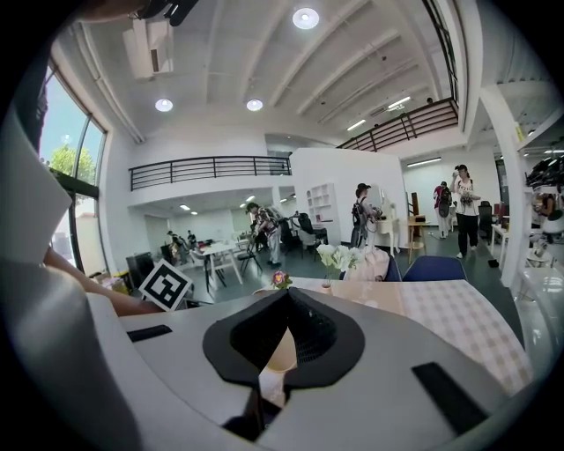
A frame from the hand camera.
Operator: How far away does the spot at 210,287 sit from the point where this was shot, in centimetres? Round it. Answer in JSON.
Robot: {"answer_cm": 232}
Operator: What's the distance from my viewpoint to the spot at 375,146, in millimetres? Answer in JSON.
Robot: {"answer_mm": 3675}
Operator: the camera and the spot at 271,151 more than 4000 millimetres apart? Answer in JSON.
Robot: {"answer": true}
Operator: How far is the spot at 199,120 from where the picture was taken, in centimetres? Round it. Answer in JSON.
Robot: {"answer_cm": 367}
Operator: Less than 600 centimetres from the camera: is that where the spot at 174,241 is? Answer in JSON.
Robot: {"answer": true}
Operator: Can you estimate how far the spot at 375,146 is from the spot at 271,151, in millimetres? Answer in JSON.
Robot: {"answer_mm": 4062}
